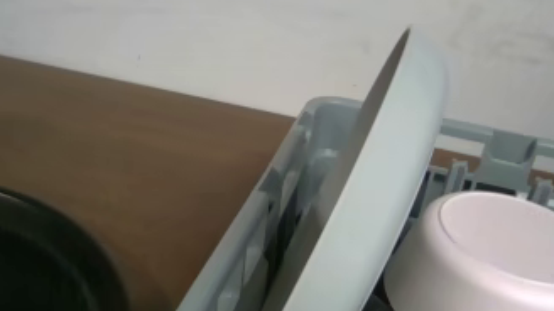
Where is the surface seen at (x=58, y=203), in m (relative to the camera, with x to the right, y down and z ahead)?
(-0.178, 0.039, 0.435)

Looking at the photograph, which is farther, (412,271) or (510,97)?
(510,97)

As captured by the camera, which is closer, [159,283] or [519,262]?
[519,262]

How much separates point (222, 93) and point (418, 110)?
0.511 meters

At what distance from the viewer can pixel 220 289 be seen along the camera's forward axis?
228mm

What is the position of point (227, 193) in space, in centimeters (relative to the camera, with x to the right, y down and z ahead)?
(-4.4, 3.4, 48.3)

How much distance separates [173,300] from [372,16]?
37.5cm

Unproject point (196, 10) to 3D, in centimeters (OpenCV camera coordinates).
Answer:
(-9.3, -16.6, 63.2)

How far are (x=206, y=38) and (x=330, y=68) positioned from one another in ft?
0.488

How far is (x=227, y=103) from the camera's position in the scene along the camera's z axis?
0.668 m

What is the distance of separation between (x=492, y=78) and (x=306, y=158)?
0.288 metres

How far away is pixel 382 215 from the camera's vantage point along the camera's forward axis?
157mm

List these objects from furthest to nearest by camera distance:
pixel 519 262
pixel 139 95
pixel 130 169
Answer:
pixel 139 95
pixel 130 169
pixel 519 262

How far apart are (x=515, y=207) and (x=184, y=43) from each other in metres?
0.445

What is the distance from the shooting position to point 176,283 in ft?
1.212

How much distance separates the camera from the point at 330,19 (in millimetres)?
600

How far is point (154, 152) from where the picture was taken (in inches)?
21.02

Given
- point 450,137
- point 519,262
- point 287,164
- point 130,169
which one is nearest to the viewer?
point 519,262

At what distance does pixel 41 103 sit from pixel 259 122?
0.806ft

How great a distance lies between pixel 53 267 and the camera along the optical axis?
0.362 meters

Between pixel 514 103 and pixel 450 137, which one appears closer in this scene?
pixel 450 137

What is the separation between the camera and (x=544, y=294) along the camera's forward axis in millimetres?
254

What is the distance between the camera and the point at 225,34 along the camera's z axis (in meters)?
0.635
